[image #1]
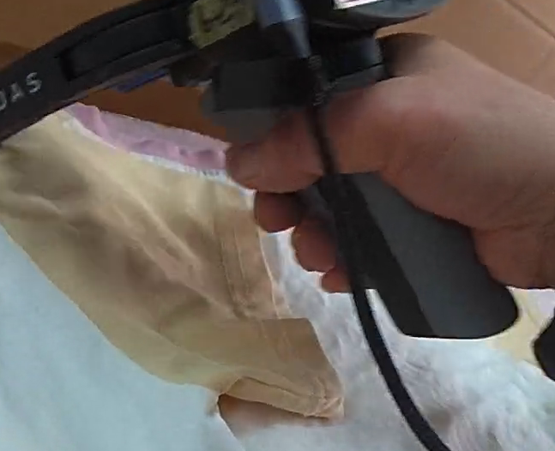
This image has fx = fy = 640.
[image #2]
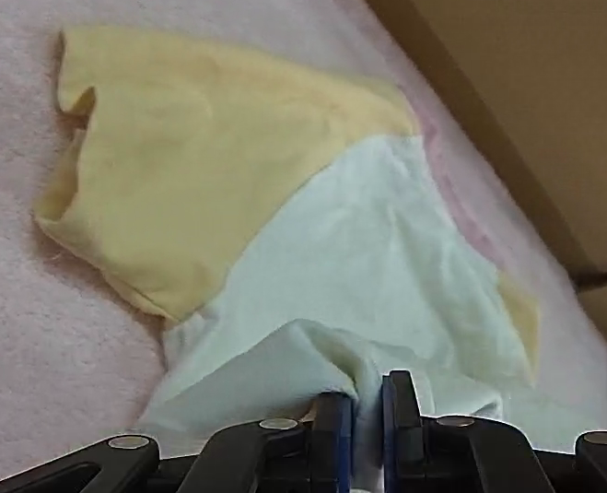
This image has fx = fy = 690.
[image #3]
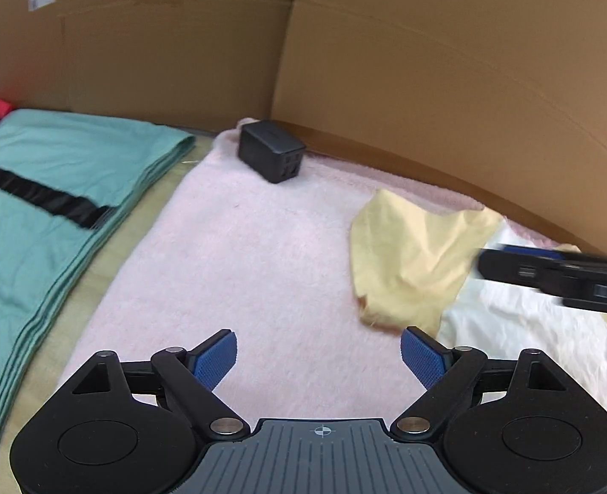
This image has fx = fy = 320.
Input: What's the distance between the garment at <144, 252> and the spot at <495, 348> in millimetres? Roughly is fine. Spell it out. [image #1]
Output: one hundred eighty-nine millimetres
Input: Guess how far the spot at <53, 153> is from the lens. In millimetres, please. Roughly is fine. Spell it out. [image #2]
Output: two hundred twenty-one millimetres
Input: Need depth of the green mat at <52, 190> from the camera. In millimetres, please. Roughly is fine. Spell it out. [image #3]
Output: two hundred fifty-two millimetres
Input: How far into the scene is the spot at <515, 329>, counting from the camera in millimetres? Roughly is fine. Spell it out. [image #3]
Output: two hundred thirty millimetres
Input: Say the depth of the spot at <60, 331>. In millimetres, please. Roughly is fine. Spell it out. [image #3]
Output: one hundred sixty-nine millimetres
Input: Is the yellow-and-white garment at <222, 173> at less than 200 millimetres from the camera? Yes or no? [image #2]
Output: no
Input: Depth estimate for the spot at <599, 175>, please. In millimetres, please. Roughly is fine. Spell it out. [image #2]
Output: four hundred eighty millimetres
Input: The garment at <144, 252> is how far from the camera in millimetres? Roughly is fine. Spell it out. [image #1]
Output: two hundred forty-two millimetres
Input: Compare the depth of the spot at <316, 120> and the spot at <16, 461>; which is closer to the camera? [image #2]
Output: the spot at <16, 461>
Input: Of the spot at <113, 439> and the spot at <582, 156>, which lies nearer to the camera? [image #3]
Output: the spot at <113, 439>
